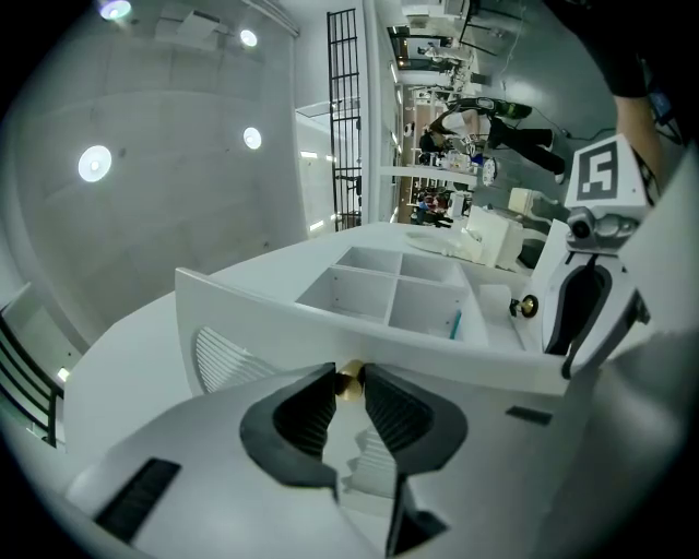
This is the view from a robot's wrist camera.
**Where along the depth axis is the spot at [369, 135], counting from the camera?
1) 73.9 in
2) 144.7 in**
2

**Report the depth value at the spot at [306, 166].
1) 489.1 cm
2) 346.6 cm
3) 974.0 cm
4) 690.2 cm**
1

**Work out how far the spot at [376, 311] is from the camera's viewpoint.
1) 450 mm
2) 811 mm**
2

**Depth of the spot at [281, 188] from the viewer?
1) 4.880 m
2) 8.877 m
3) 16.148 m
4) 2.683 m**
1

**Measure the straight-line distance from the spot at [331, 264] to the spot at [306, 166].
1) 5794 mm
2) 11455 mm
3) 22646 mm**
1

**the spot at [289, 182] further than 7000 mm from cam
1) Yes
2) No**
2

